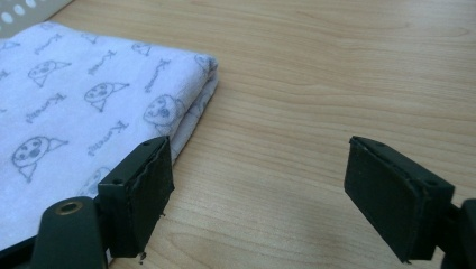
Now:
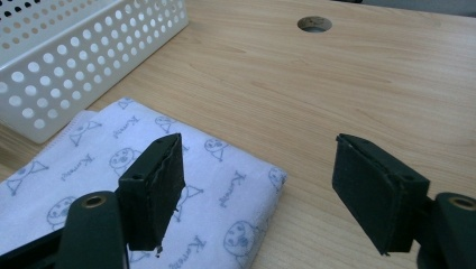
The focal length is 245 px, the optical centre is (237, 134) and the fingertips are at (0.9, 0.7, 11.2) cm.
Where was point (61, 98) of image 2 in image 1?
out of view
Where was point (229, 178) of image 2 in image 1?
[154, 66]
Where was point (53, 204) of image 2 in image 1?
out of view
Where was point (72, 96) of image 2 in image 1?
out of view
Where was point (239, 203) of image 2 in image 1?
[162, 83]
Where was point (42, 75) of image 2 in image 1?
out of view
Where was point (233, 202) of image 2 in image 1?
[157, 84]
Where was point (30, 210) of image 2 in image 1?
out of view
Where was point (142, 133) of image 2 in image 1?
[65, 47]
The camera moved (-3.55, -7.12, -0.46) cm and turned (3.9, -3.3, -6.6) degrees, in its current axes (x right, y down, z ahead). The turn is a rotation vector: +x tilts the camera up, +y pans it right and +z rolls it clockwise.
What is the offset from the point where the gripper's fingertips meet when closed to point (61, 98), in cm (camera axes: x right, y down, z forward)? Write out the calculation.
In image 1: out of view, so can't triangulate
Depth by eye: about 24.7 cm
Right of the camera: about -18.0 cm
Down from the camera: about -3.7 cm
Offset = (right, down, depth) - fingertips = (-18.0, -3.7, 24.7) - (0.9, 0.7, 11.2) = (-18.9, -4.4, 13.5) cm
Is that point where the fingertips would close? no
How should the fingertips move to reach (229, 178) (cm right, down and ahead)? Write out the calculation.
In image 1: (154, 66)
Lens distortion: small
With the camera's turn undone = (154, 66) rotated by (-3.9, 3.3, 6.6) degrees = (178, 77)
Shift in y = 77 - 178 = -101 px
Pixels from centre = 77 - 134 = -57 px
Depth = (focal length * move down - pixels from centre * move ahead) / shift = (245 * (-7.12) - (-57) * (-0.46)) / (-101) = (-1744.4 - 26.22) / (-101) = -1770.62 / (-101) = 17.5 cm
Right of the camera = (x - centre x) * depth / focal length = (229 - 237) * 17.5 / 245 = -0.6 cm
Down from the camera = (y - centre y) * depth / focal length = (178 - 134) * 17.5 / 245 = 3.1 cm
Offset = (right, down, depth) - fingertips = (-0.6, 3.1, 17.5) - (0.9, 0.7, 11.2) = (-1.5, 2.4, 6.3) cm
Is that point where the fingertips would close? no
